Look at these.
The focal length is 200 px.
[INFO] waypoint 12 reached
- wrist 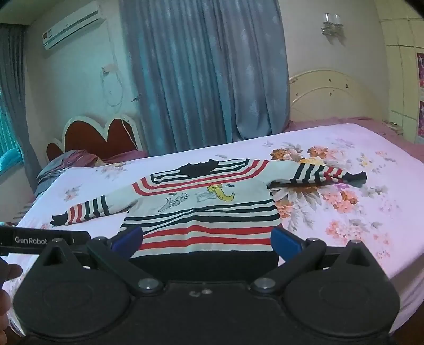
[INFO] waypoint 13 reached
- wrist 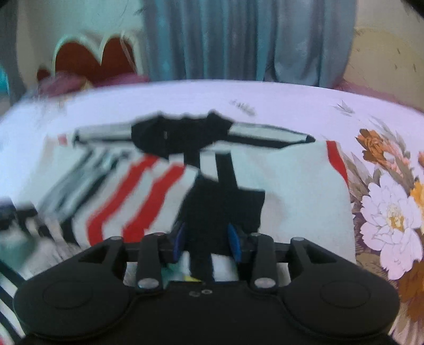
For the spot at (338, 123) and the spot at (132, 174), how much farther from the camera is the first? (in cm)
8.6 centimetres
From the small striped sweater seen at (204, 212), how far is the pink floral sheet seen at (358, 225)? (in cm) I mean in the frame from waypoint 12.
37.6 centimetres
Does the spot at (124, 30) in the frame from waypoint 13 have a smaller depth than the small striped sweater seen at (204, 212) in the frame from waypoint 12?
no
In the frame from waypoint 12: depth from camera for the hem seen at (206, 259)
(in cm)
36.8 centimetres
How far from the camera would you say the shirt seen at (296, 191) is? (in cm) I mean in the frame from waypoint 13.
18.1 centimetres
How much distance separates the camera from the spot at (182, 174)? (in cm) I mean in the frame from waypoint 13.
20.1 centimetres
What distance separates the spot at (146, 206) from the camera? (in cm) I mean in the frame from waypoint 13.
17.3 centimetres
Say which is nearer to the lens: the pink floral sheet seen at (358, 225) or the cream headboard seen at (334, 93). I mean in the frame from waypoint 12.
the pink floral sheet
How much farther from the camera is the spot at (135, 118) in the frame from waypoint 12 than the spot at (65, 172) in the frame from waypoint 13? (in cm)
160.4 centimetres
